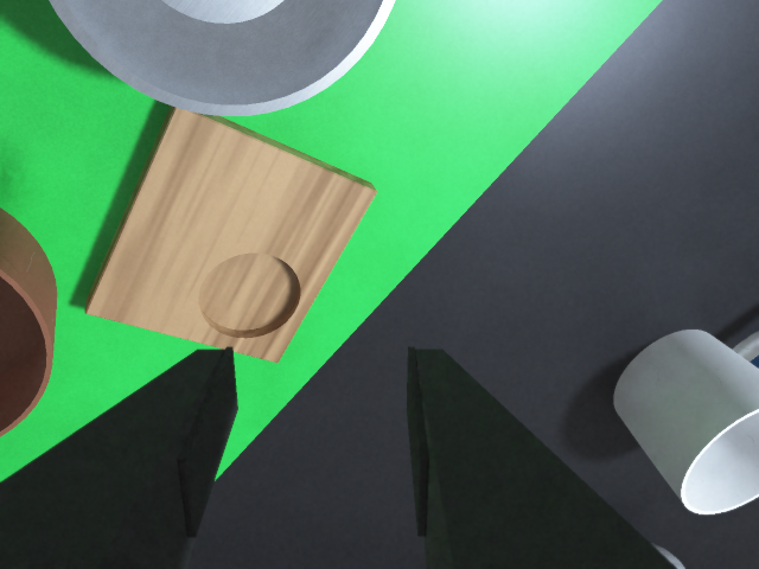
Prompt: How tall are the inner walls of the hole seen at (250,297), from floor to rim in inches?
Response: 0.2 inches.

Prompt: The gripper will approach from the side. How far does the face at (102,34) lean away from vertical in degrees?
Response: 23°.

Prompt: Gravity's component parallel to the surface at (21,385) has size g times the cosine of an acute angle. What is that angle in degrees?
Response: 2°.

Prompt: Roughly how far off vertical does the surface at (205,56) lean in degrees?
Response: 40°.

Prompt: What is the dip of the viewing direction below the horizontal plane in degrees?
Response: 53°.

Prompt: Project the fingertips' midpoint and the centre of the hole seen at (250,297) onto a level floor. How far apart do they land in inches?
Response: 1.9 inches.

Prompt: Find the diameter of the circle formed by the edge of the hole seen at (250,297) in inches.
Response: 1.5 inches.

